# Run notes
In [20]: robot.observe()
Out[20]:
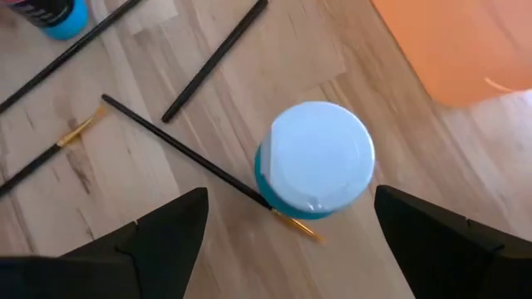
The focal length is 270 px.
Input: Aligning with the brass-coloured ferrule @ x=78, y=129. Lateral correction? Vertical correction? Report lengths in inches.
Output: The offset is 5.1 inches left and 0.4 inches up.
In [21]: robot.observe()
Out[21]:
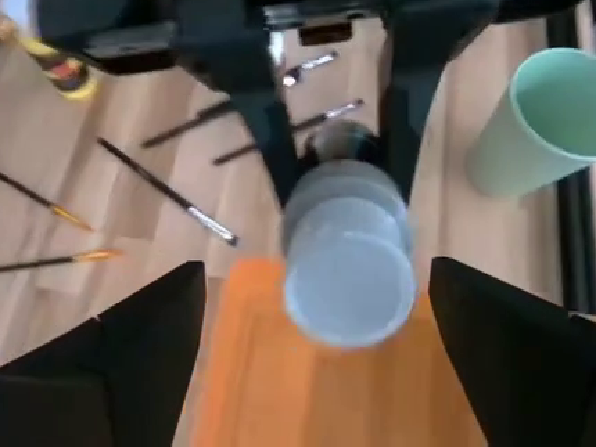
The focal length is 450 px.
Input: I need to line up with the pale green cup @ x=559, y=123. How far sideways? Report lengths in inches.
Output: Just about 7.6 inches right.
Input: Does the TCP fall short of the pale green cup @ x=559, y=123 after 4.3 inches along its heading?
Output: Yes.
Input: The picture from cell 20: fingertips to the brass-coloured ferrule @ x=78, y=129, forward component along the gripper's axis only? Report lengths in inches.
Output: 2.5 inches more.
